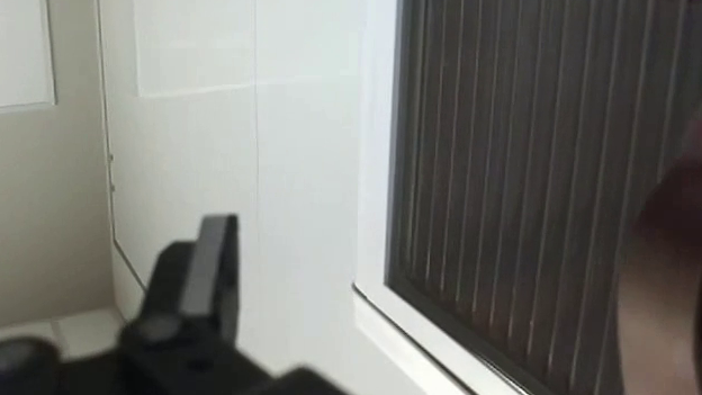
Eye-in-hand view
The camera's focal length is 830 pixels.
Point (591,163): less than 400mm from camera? Yes
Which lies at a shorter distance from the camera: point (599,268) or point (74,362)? Point (74,362)
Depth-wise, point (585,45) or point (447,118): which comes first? Point (585,45)
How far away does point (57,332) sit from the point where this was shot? 2460mm
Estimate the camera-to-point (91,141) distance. 2390mm
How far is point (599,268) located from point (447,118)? 96mm
